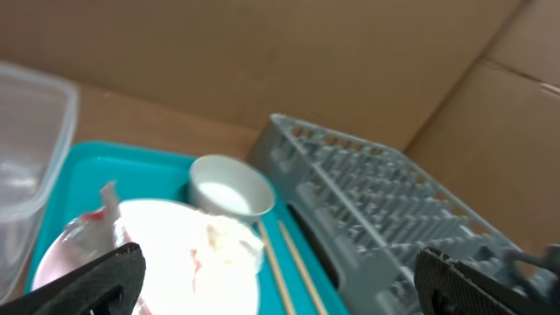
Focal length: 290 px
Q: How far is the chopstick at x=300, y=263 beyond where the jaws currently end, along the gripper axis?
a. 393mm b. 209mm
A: b
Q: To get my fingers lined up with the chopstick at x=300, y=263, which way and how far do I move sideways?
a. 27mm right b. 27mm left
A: a
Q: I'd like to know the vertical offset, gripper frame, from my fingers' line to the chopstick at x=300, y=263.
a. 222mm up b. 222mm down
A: b
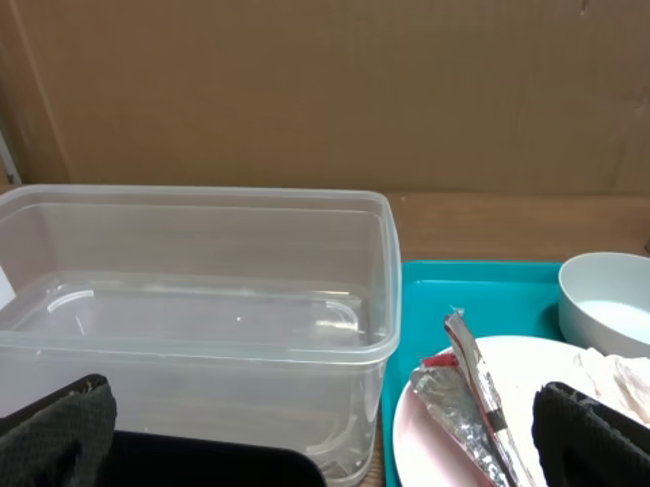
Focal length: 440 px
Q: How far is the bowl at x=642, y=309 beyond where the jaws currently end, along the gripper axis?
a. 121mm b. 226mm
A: b
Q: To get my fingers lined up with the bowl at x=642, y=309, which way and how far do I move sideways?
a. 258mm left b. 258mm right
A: b
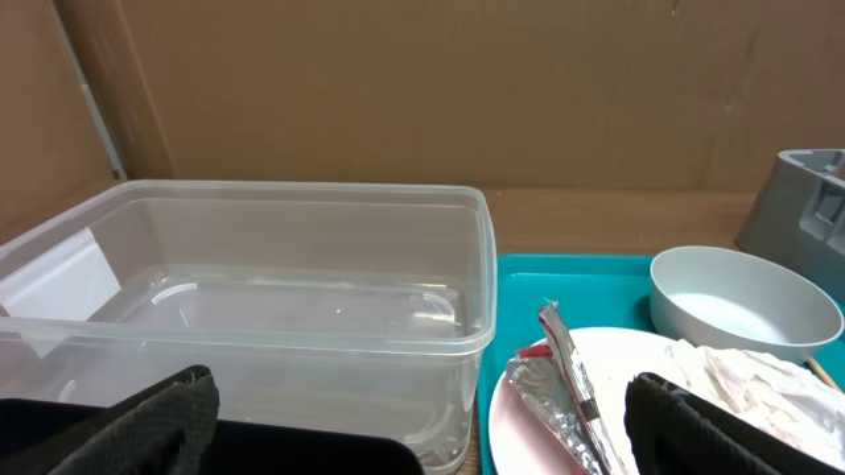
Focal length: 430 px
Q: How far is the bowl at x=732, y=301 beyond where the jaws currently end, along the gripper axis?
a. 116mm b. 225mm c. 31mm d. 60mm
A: b
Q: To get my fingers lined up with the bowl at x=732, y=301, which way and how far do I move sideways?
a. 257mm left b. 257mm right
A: b
